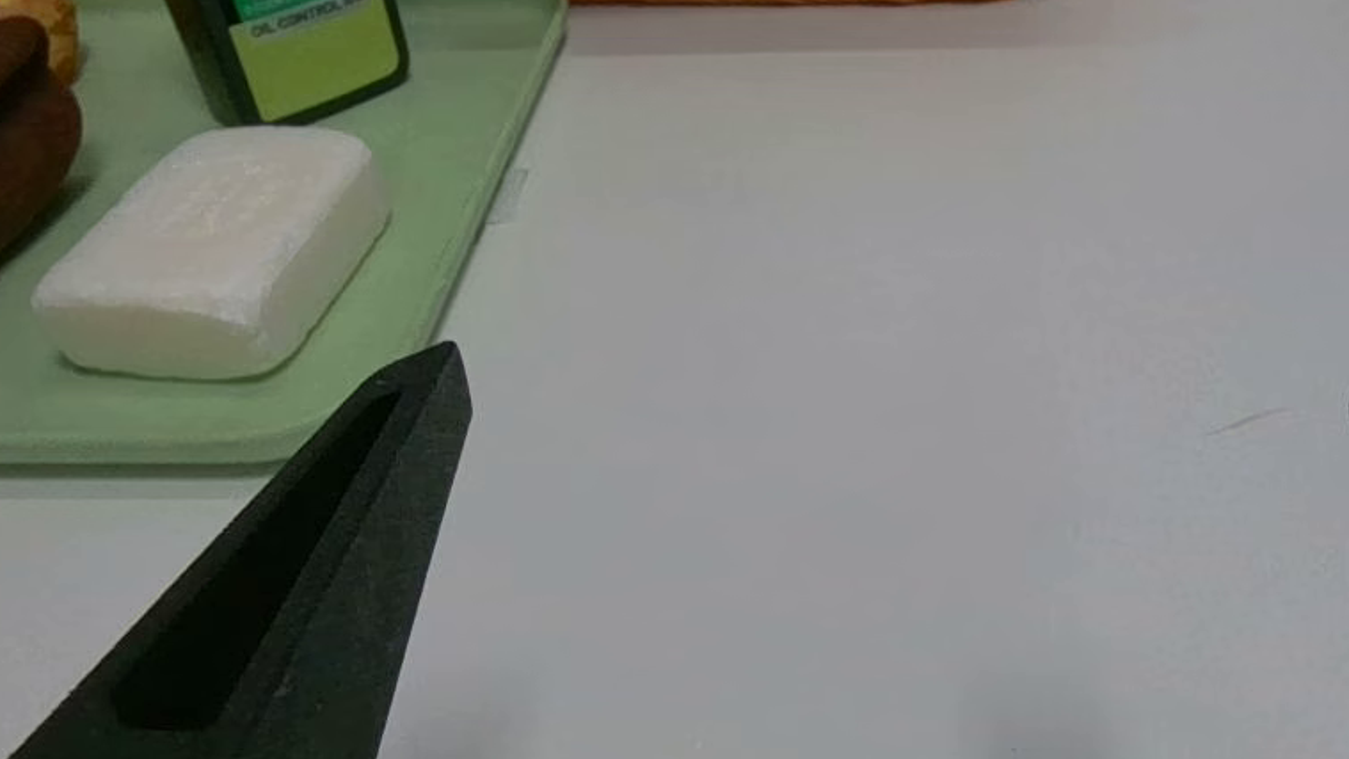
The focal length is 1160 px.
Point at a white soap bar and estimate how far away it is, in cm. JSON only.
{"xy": [194, 290], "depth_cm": 26.9}
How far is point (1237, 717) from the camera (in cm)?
21.2
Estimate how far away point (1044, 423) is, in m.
0.27
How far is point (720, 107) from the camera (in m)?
0.38
